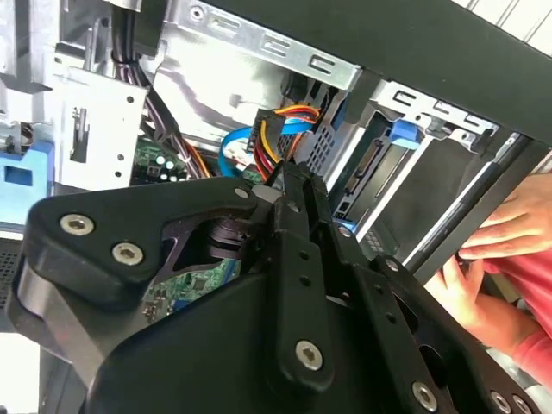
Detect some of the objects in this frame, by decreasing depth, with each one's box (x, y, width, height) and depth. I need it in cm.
green circuit board: [142, 260, 97, 63]; 45.5 cm
green circuit board: [134, 138, 51, 32]; 32.5 cm
black cable bundle: [111, 6, 99, 173]; 20.9 cm
blue plastic latch: [390, 119, 30, 31]; 19.1 cm
blue plastic latch: [0, 141, 54, 84]; 15.8 cm
silver metal bracket: [166, 0, 195, 90]; 12.9 cm

